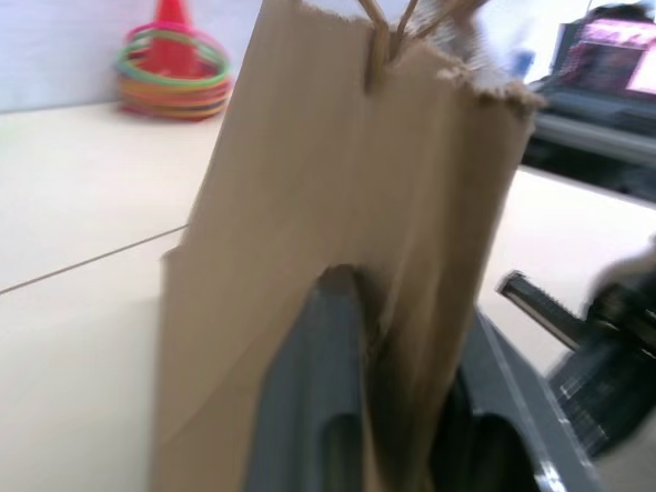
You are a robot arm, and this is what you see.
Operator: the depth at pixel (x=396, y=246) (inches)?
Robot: Roughly 2.9 in.
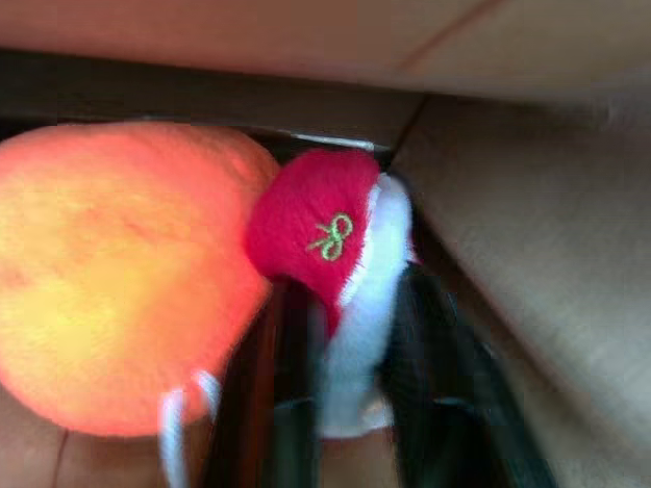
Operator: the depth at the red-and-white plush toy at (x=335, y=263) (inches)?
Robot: Roughly 3.2 in.
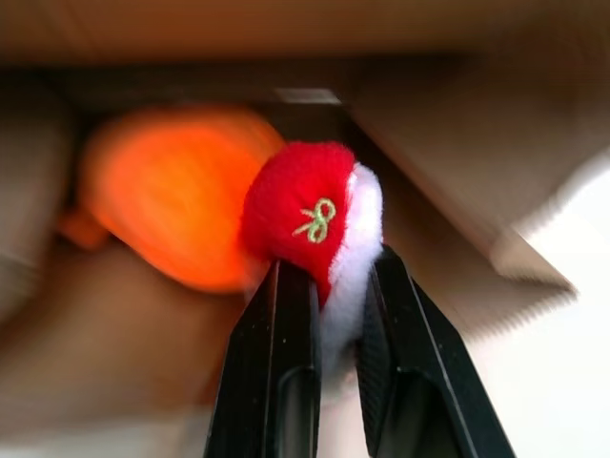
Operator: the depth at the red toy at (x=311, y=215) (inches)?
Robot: Roughly 2.9 in.
